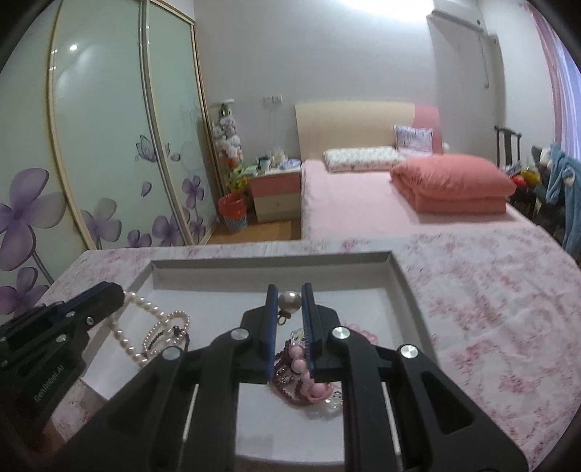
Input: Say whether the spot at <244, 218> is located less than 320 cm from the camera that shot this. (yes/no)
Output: Yes
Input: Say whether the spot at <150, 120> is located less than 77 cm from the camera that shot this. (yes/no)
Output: No
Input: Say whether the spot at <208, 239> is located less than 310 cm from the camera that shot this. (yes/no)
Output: Yes
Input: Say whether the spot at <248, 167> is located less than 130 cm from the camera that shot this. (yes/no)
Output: No
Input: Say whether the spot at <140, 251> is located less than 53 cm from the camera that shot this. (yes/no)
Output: Yes
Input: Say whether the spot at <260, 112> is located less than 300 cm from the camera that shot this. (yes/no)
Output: Yes
